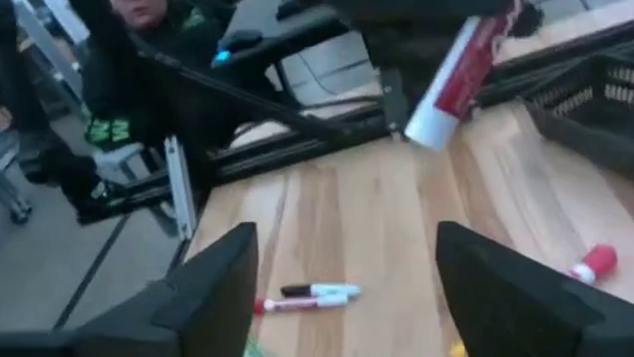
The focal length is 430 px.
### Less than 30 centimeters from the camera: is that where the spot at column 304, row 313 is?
no

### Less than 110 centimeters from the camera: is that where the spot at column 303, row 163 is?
yes

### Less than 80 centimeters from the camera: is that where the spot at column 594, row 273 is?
yes

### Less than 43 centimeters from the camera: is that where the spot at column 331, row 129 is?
no

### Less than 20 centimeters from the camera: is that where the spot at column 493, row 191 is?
no

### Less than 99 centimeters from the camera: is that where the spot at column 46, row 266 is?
no

